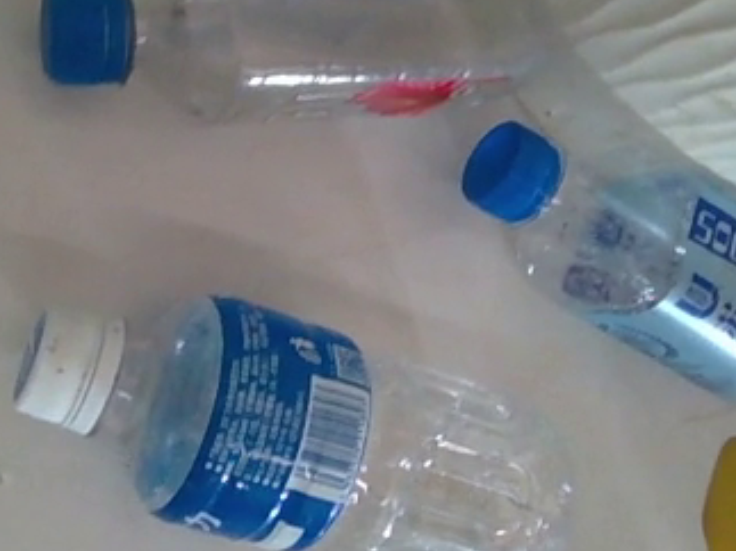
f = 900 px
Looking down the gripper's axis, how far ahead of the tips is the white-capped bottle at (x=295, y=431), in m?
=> Around 0.106 m forward.
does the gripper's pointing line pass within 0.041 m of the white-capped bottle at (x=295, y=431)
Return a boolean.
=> false
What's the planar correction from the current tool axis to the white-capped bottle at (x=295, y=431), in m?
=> It's 0.009 m right and 0.091 m down in the gripper's frame.
